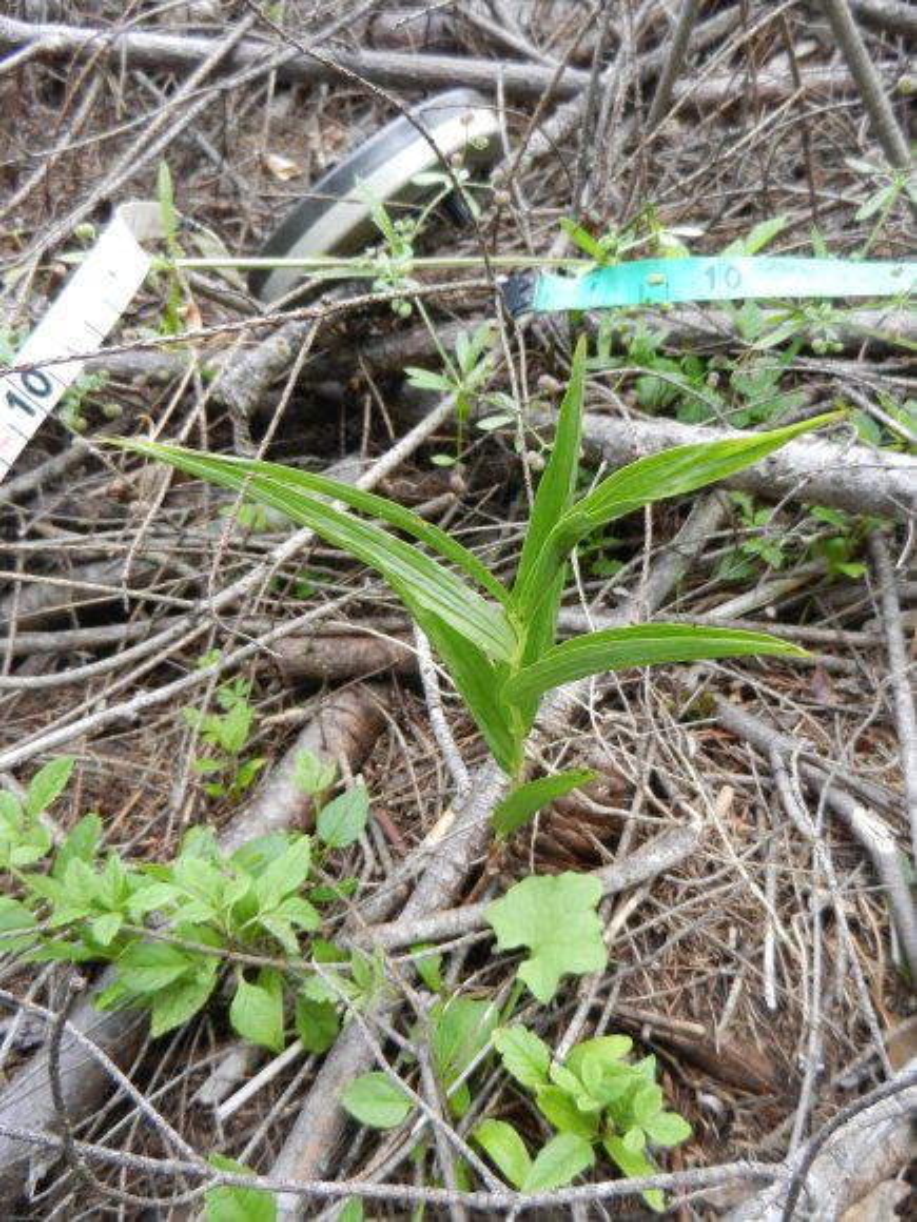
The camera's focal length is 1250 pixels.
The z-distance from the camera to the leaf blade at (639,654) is 380 millimeters.
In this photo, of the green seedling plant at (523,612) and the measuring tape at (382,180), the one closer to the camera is the green seedling plant.
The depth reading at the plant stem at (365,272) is 567 millimeters.
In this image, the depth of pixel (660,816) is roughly 493 millimeters.
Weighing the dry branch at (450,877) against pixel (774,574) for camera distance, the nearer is the dry branch at (450,877).
